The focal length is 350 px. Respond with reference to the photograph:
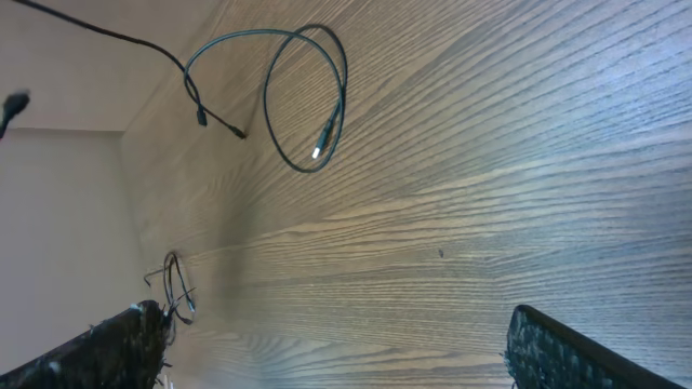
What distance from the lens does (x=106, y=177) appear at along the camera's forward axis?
961 millimetres

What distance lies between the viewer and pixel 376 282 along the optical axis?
40.3 centimetres

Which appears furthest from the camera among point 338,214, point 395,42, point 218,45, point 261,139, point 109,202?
point 109,202

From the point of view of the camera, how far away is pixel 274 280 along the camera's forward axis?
0.545 meters

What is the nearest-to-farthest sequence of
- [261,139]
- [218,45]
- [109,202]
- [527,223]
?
1. [527,223]
2. [261,139]
3. [218,45]
4. [109,202]

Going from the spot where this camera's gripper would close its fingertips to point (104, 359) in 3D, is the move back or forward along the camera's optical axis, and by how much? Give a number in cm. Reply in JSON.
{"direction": "back", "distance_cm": 2.8}

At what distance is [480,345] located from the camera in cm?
32.6

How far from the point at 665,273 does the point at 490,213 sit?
0.119 metres

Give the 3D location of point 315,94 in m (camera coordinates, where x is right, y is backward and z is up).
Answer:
(-0.034, -0.435, 0.122)

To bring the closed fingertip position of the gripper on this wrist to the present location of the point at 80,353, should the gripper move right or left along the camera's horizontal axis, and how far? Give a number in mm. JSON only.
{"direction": "left", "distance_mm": 49}

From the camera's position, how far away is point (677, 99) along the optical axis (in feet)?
0.712

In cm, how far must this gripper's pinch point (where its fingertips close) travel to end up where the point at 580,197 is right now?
24.3

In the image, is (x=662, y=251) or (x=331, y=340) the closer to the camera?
(x=662, y=251)

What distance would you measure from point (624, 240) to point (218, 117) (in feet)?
1.864

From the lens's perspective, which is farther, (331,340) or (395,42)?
(331,340)

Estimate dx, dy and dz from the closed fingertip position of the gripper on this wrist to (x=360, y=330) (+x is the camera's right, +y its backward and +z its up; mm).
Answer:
(22, -335, -134)

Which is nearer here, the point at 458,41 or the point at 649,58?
the point at 649,58

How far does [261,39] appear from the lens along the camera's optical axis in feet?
1.622

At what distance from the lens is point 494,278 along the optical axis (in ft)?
1.016

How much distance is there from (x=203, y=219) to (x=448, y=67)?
1.806 feet

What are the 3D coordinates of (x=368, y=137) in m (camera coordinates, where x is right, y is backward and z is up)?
(0.028, -0.386, 0.061)

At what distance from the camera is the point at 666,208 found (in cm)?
22.7

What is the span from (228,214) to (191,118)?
8.15 inches

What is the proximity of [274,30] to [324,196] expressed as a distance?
0.235 m

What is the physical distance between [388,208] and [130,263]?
882 millimetres

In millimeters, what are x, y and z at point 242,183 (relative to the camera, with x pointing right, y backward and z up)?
(-163, -572, 16)

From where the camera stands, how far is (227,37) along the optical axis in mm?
552
